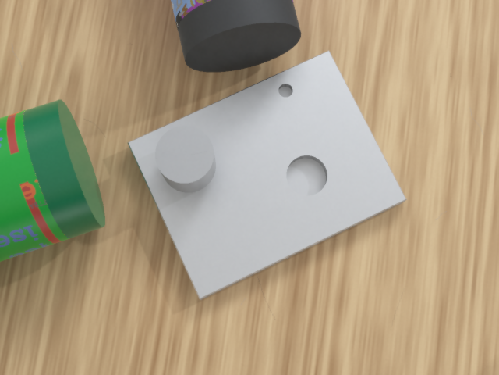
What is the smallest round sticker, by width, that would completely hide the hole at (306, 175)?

Roughly 1.9 centimetres

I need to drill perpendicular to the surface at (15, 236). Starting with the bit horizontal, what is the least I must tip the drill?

Roughly 33 deg

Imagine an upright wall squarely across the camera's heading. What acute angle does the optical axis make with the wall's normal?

Roughly 80 deg

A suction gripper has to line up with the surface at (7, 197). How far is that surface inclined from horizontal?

Roughly 23 deg

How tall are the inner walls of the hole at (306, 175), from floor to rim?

Roughly 0.6 centimetres

